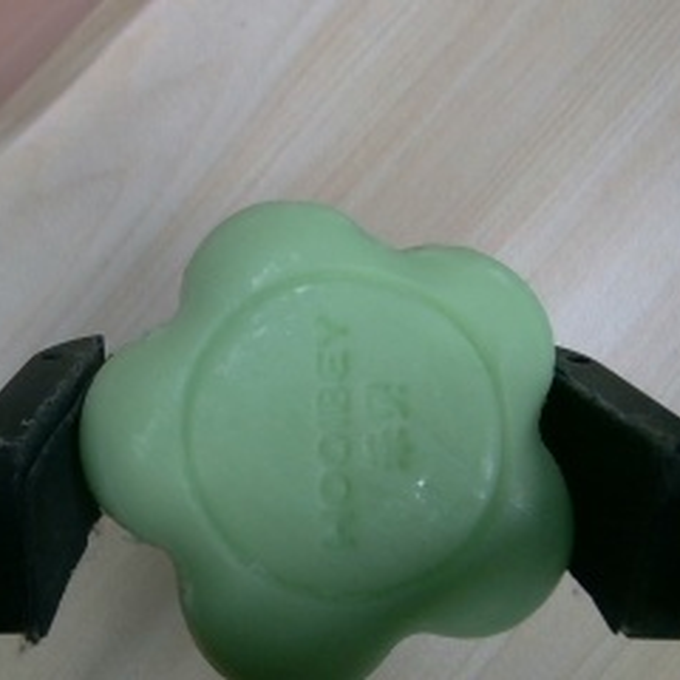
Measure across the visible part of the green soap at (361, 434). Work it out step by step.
Actual span ≈ 5.8 cm
Edges: (87, 465), (538, 415)
Span in pixels = √((538 - 87)² + (465 - 415)²) = 454 px
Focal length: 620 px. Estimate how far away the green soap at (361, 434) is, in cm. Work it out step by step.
Depth = focal length × actual span / span in pixels = 620 × 5.8 / 454 = 7.9 cm
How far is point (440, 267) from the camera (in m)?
0.079
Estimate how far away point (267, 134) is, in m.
0.165
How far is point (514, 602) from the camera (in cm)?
7.7
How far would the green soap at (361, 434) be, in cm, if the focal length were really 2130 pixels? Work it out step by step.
Depth = focal length × actual span / span in pixels = 2130 × 5.8 / 454 = 27.2 cm
